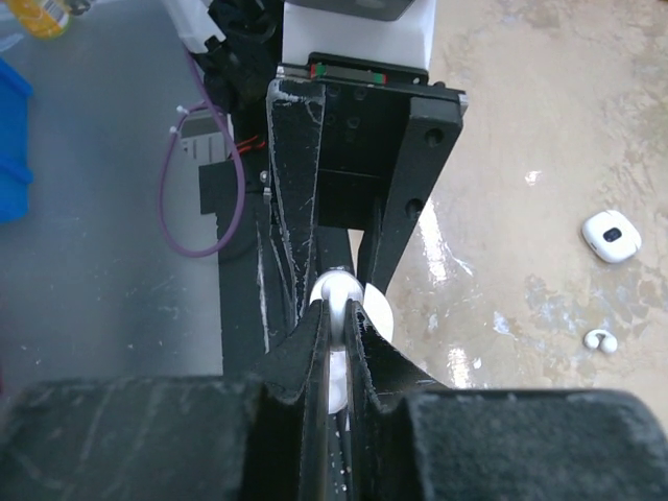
distance camera pixel (648, 293)
A) 41.8 centimetres B) 24.8 centimetres
A
Measure pixel (288, 42) to pixel (554, 129), straight line.
A) 25.3 centimetres B) 73.4 centimetres C) 124.9 centimetres D) 43.1 centimetres
D
Where along the depth axis is pixel (4, 338), counting from the camera?
A) 104.5 centimetres B) 158.6 centimetres C) 68.9 centimetres D) 45.4 centimetres
D
Determine the distance from pixel (602, 361) to pixel (494, 108).
A) 54.9 centimetres B) 31.1 centimetres
B
